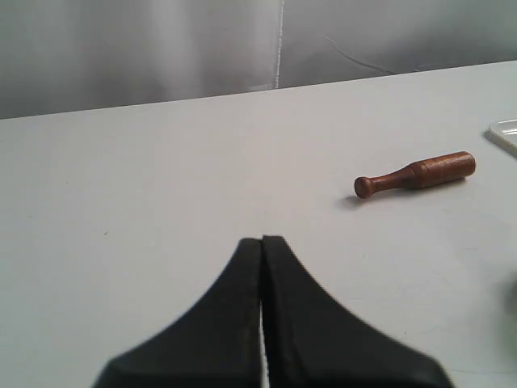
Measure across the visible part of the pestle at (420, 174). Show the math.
Physical span: about 13.5 cm
Endpoints: (355, 191), (475, 161)
Span in pixels = sqrt((475 - 355)^2 + (191 - 161)^2) = 124 px
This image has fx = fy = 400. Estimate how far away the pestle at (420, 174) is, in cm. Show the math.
Distance from the camera = focal length * physical span / span in pixels = 400 * 13.5 / 124 = 43.5 cm
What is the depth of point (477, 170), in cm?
45.4
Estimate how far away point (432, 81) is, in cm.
64.0
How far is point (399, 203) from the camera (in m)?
0.41
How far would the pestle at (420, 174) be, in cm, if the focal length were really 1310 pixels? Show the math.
Distance from the camera = focal length * physical span / span in pixels = 1310 * 13.5 / 124 = 142.6 cm
